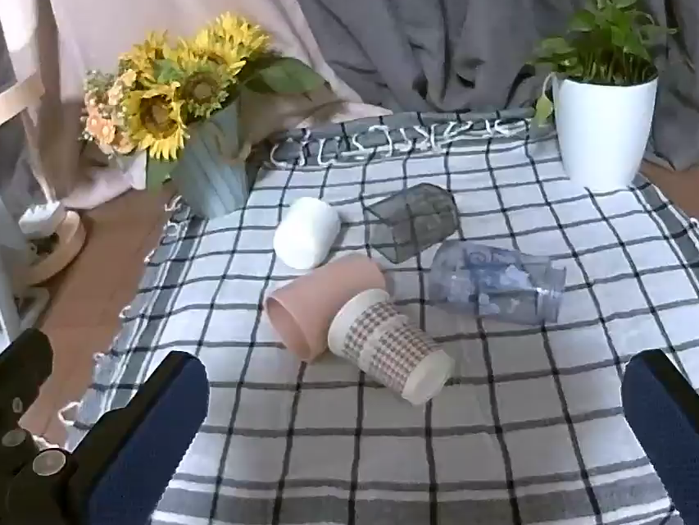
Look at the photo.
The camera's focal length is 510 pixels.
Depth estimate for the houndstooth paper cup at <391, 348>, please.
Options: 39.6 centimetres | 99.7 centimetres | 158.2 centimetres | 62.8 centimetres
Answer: 39.6 centimetres
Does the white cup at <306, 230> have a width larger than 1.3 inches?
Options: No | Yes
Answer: Yes
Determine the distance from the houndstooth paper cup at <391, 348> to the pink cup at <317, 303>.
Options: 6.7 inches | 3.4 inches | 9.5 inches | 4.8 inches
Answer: 3.4 inches
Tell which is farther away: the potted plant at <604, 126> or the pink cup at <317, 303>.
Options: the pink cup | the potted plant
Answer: the potted plant
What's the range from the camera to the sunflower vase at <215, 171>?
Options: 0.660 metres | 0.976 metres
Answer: 0.660 metres
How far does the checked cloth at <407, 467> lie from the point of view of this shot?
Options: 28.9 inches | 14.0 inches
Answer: 14.0 inches
